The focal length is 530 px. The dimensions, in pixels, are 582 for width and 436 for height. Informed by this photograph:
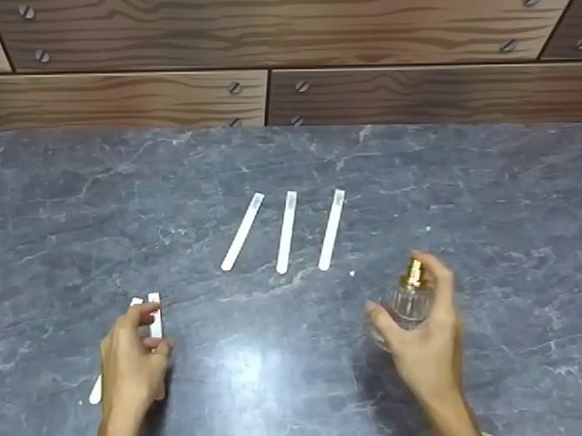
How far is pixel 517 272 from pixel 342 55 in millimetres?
353

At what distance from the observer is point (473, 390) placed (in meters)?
0.610

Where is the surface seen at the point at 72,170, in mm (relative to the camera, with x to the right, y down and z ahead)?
(-319, -71, 734)

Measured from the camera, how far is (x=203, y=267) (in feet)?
2.167

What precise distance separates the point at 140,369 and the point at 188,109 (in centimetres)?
42.6

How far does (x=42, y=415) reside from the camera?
535 millimetres

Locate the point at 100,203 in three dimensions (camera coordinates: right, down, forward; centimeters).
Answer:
(-26.3, -2.2, 70.2)

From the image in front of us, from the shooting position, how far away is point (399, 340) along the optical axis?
1.640ft

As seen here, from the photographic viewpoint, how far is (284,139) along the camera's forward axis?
2.623 ft

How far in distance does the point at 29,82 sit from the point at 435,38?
550 mm

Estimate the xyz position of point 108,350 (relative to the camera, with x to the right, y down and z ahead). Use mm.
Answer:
(-176, 129, 488)

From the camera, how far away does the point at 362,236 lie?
0.714 m

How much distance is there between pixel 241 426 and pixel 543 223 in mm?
477

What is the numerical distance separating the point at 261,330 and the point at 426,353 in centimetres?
20.2

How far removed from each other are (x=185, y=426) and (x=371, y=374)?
8.40 inches

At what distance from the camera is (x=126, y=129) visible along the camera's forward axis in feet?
2.573

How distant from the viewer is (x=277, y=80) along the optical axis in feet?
2.463

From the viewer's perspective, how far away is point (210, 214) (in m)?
0.709
